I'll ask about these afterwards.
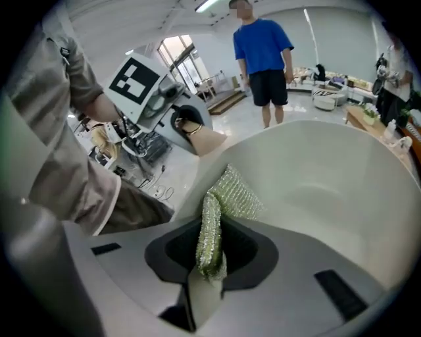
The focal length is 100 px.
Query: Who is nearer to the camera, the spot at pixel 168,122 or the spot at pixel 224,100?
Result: spot at pixel 168,122
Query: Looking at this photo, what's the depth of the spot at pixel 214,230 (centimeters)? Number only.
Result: 7.8
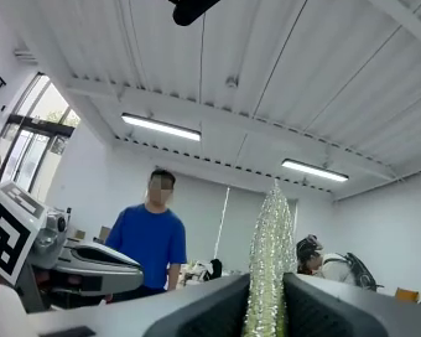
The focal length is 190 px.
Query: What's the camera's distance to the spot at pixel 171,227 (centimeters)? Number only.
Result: 136.8
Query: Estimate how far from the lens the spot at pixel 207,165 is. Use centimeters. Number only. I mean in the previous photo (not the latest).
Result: 12.0
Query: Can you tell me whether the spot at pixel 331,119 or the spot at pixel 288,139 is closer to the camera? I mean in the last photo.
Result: spot at pixel 331,119
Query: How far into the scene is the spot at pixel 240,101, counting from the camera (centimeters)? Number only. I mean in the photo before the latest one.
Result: 276.3
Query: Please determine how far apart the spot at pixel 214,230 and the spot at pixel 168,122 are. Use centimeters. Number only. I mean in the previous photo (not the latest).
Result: 17.0
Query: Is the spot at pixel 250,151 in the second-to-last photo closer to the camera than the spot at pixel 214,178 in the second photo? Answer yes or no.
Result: Yes
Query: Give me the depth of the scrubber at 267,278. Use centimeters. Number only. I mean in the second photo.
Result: 8.1
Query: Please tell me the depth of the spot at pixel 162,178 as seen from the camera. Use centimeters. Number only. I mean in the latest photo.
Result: 144.3
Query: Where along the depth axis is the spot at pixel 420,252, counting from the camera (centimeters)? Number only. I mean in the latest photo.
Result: 145.2
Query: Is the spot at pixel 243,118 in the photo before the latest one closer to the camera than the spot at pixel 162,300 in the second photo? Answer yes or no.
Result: No
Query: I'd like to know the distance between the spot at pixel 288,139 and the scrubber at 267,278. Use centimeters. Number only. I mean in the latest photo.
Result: 256.9
